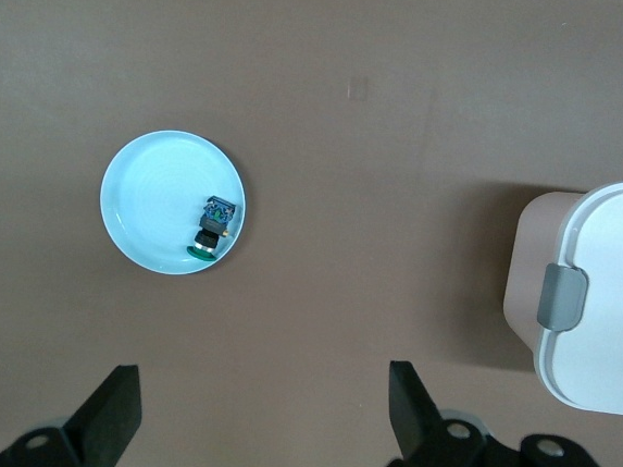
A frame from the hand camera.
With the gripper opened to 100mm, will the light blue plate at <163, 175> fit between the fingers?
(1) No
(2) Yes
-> 1
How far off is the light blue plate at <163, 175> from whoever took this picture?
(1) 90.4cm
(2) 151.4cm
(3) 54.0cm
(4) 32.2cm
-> 3
